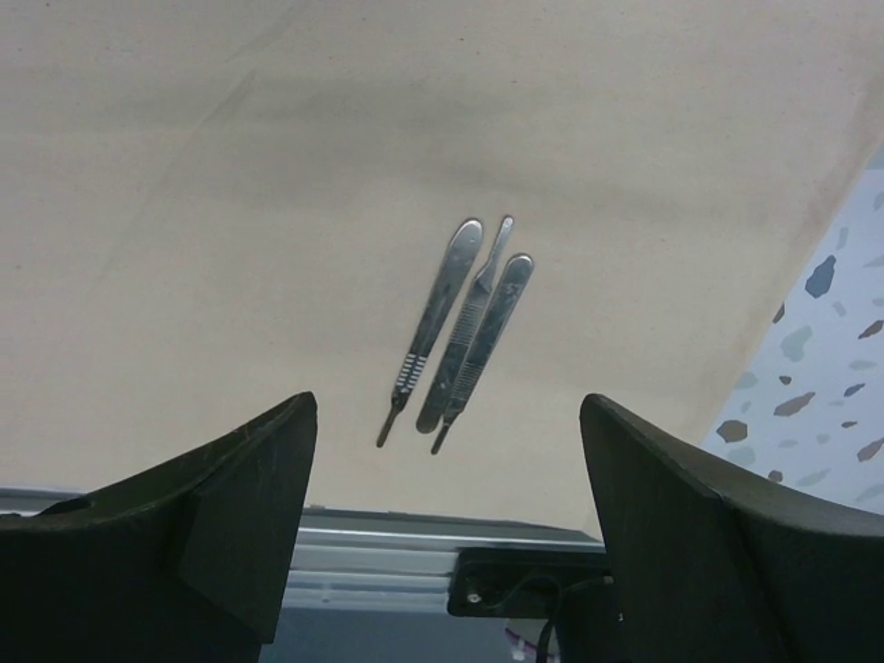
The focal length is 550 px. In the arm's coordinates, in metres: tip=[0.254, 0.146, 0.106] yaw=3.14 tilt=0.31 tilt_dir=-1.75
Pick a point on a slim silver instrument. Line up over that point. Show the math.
Slim silver instrument: pixel (464, 245)
Going straight down, the gripper lands at: (437, 260)
Error right in the image ≈ 0.012 m
Error up in the image ≈ 0.006 m
Image right, in the arm's axes = (cos(yaw), sin(yaw)) = (cos(3.14), sin(3.14)) = (-1.000, 0.002)
Image up, in the arm's axes = (-sin(yaw), cos(yaw)) = (-0.002, -1.000)
Move = error right * image right + error up * image up = 0.012 * (-1.000, 0.002) + 0.006 * (-0.002, -1.000) = (-0.012, -0.006) m
Goal = tip + move = (0.254, 0.146) + (-0.012, -0.006) = (0.242, 0.140) m
Length of the move = sqrt((-0.012)^2 + (-0.006)^2) = 0.013 m
Lined up to begin with (within 0.02 m)? 0.013 < 0.02, so yes
